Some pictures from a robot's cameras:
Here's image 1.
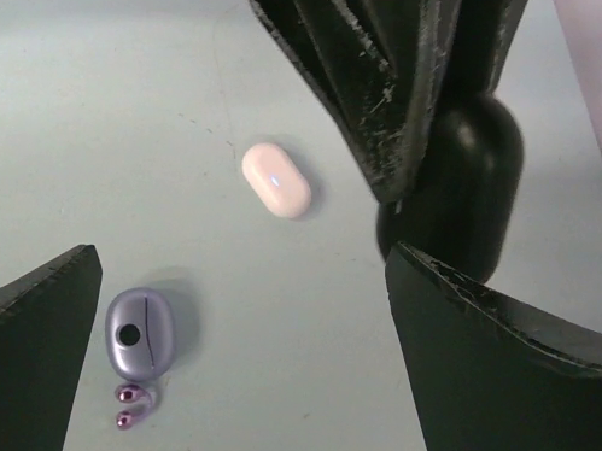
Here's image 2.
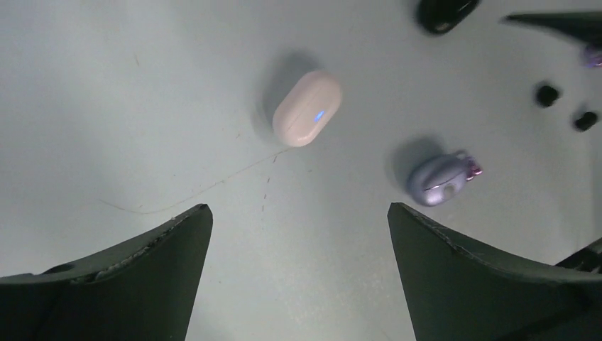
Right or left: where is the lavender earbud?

right

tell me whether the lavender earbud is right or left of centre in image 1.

left

